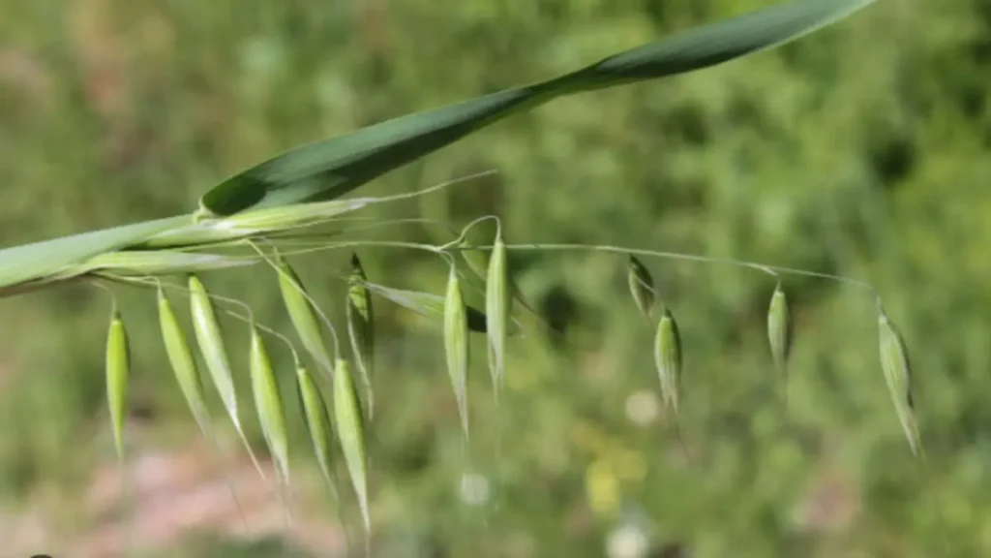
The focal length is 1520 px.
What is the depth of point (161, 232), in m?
0.216
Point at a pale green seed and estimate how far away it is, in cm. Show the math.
Pixel: (215, 355)
Endpoints: (190, 275), (262, 476)
Apparent size = √((262 − 190)² + (476 − 275)²) = 214 px
Actual size ≈ 3.2 cm
Distance = focal length × actual size / apparent size = 1520 × 3.2 / 214 = 22.7 cm
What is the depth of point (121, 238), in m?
0.213
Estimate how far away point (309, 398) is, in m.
0.230
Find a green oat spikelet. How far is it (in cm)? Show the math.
Pixel: (188, 376)
Endpoints: (160, 283), (245, 523)
Apparent size = √((245 − 160)² + (523 − 283)²) = 255 px
Actual size ≈ 3.8 cm
Distance = focal length × actual size / apparent size = 1520 × 3.8 / 255 = 22.7 cm
